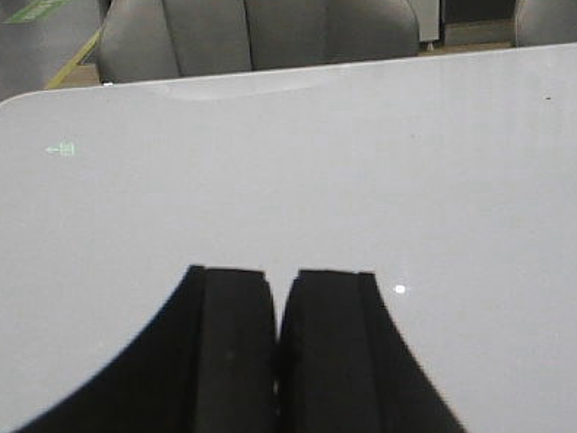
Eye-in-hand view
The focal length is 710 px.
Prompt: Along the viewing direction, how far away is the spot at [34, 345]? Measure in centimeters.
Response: About 45.2 centimeters.

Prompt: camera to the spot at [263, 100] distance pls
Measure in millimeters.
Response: I'd estimate 816 millimeters.

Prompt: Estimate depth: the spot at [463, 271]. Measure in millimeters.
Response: Roughly 480 millimeters.

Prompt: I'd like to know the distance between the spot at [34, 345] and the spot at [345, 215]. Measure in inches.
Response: About 9.5 inches.

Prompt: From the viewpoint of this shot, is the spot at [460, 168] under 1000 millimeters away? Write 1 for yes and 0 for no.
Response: 1

